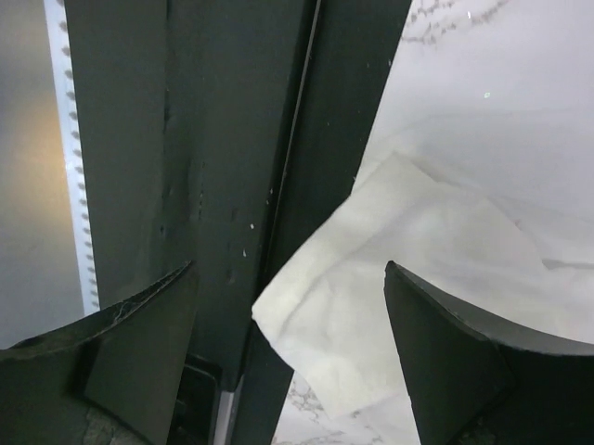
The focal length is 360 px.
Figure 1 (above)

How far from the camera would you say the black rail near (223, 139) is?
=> 178 mm
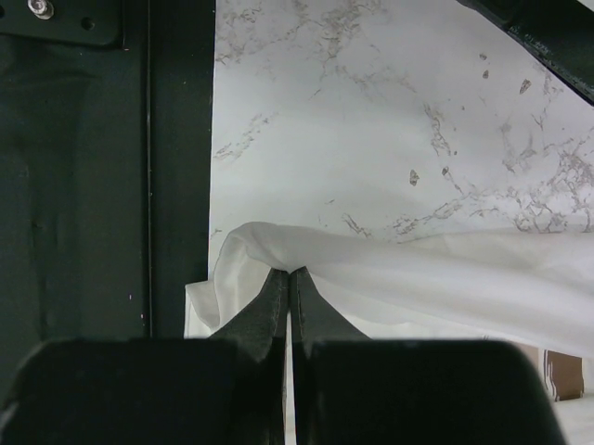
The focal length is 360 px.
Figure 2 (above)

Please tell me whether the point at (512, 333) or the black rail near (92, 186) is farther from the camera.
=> the point at (512, 333)
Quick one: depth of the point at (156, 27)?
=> 202 mm
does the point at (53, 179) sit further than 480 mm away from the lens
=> no
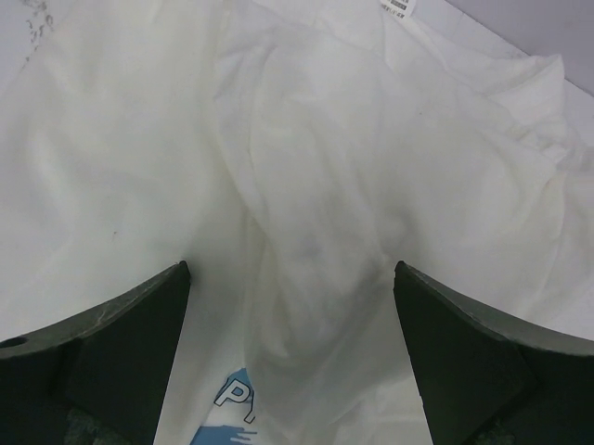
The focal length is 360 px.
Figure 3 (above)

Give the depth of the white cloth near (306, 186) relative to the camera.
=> 157 mm
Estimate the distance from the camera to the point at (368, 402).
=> 161 mm
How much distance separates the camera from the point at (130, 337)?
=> 97 mm
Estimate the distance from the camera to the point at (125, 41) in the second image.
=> 198 mm
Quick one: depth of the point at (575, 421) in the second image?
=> 341 mm
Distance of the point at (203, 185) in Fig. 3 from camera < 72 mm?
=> no
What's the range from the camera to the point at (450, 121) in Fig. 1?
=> 150 mm
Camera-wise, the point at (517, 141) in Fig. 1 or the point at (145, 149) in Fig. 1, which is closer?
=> the point at (517, 141) in Fig. 1
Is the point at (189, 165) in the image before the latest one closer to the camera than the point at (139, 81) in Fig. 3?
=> no
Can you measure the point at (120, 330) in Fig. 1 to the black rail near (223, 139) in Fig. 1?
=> 116 mm
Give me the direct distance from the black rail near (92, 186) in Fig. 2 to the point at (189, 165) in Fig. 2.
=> 56 mm
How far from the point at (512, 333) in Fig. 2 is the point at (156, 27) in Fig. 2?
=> 341 mm
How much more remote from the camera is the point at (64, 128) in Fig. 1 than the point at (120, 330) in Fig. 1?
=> 118 mm
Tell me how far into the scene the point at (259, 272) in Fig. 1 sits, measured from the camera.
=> 216 mm
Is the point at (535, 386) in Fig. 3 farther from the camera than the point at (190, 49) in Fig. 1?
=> no
